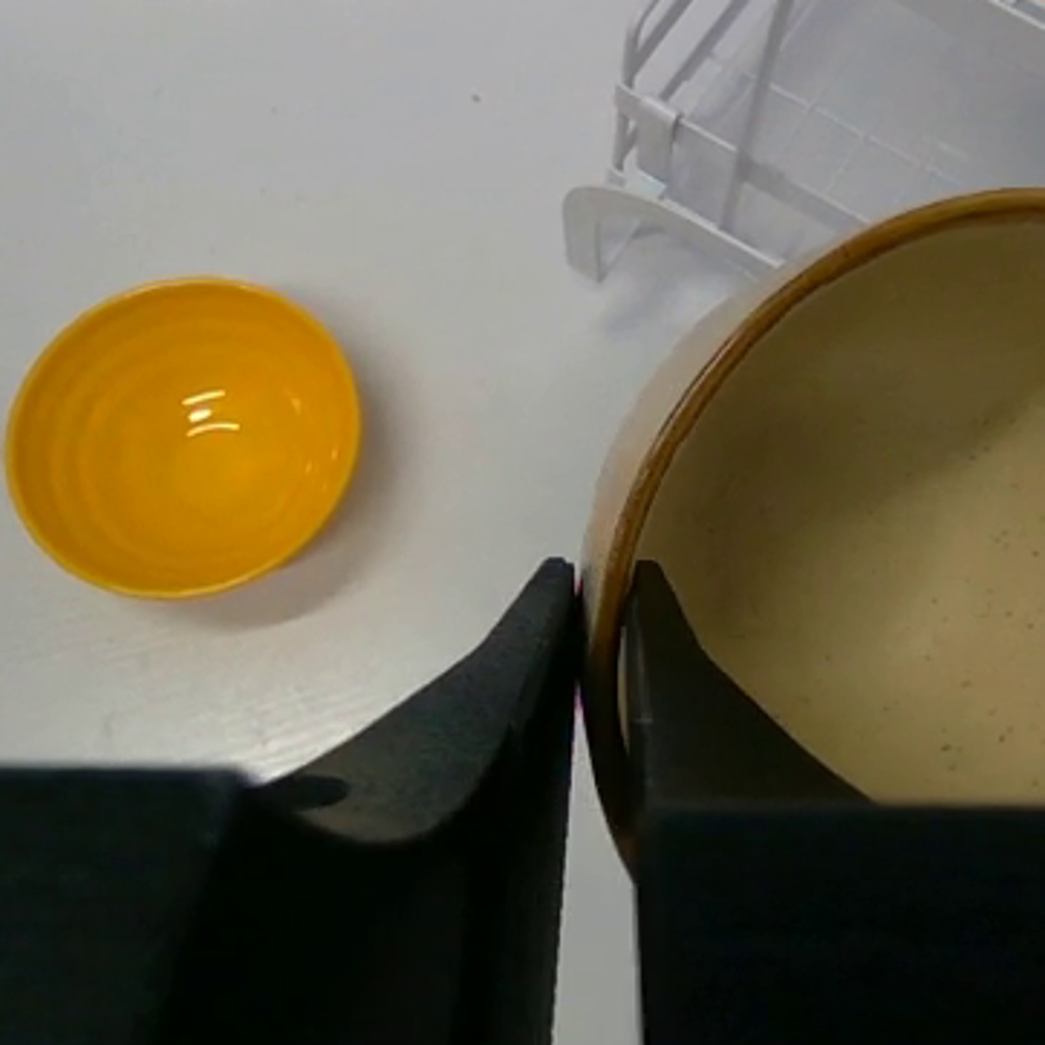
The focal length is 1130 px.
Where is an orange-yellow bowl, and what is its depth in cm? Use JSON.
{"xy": [180, 434], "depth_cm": 44.3}
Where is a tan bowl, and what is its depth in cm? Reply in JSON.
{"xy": [977, 601], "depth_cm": 19.7}
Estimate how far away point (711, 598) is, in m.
0.189
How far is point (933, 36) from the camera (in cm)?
56.4
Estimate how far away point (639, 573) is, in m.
0.139
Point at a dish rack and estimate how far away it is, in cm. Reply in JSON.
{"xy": [835, 67], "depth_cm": 55.2}
